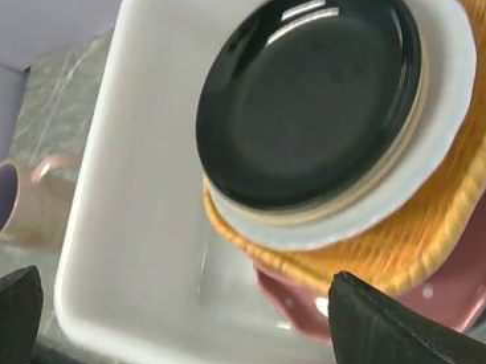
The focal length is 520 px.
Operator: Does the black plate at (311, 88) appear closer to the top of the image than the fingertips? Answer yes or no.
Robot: Yes.
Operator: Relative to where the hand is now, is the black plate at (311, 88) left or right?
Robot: Right.
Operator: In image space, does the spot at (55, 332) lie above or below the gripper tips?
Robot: Below.
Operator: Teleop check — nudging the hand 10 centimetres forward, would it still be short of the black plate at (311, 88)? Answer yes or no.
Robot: Yes.
